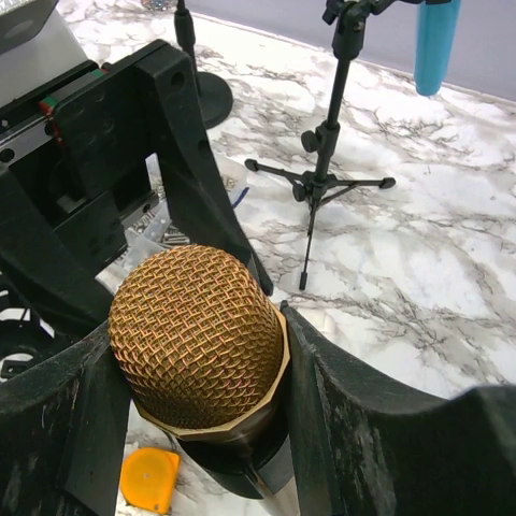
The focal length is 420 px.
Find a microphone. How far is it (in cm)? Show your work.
Location: (198, 338)
Edge pixels: (130, 387), (283, 377)
Size in pixels = √((283 − 130)² + (387 − 377)²) = 153 px
Physical size ≈ 4.0 cm
Depth = focal length × physical size / size in pixels = 420 × 4.0 / 153 = 11.0 cm
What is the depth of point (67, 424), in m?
0.082
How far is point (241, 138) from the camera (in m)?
0.615
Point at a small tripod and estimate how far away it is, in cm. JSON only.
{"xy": [311, 187], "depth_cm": 49.7}
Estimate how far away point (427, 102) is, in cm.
62.0
